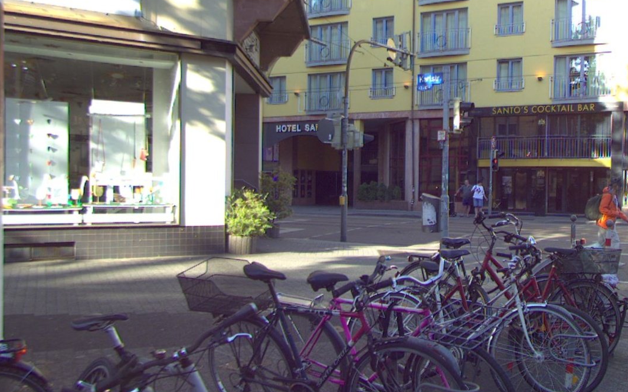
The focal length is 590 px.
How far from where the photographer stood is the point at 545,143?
26804 millimetres

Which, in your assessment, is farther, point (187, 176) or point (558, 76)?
point (558, 76)

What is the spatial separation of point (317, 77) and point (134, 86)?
857 inches

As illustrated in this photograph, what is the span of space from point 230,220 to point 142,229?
1.35m

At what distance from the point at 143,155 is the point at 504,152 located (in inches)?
859

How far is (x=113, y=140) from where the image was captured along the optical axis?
33.5 feet

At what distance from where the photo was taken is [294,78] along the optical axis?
34849mm

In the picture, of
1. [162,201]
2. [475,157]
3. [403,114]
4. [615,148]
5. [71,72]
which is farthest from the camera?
[403,114]

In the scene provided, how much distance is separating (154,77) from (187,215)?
252 centimetres

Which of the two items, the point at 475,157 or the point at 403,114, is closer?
the point at 475,157

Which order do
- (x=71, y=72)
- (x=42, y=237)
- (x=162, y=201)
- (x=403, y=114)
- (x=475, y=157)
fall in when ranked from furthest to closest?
(x=403, y=114), (x=475, y=157), (x=71, y=72), (x=162, y=201), (x=42, y=237)

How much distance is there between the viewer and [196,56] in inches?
392

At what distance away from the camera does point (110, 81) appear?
13.9 meters

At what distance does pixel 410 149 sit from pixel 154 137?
2196 cm

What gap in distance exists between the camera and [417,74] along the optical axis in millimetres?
10866

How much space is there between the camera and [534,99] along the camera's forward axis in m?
27.5

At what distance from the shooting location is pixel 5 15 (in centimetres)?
382

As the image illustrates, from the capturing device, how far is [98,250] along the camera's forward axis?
944 cm

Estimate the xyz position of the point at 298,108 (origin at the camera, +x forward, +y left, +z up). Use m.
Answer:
(34.77, 0.84, 4.95)

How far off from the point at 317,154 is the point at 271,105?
21.8ft

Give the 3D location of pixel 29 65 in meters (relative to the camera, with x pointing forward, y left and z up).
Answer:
(12.29, 5.45, 2.45)

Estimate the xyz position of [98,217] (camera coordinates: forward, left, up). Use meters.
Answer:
(9.53, 3.25, -0.32)

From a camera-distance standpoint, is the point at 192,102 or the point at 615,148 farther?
the point at 615,148
